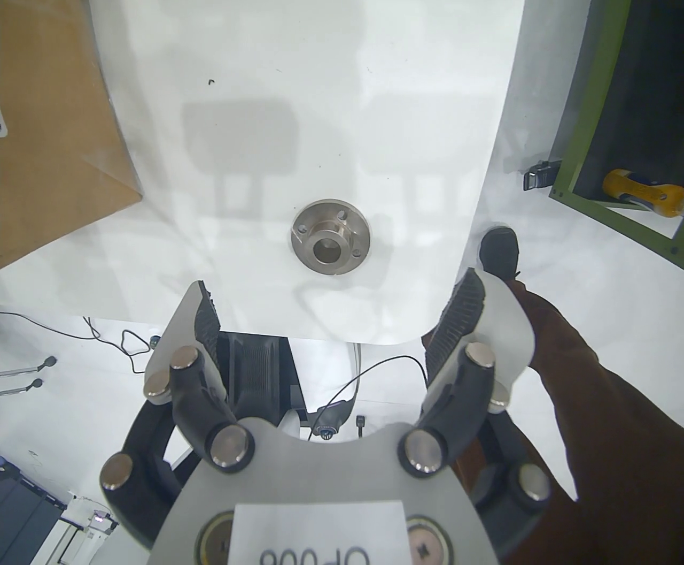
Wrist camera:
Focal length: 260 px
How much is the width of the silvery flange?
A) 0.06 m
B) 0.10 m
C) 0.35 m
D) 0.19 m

A

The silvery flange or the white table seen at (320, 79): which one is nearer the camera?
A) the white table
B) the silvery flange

A

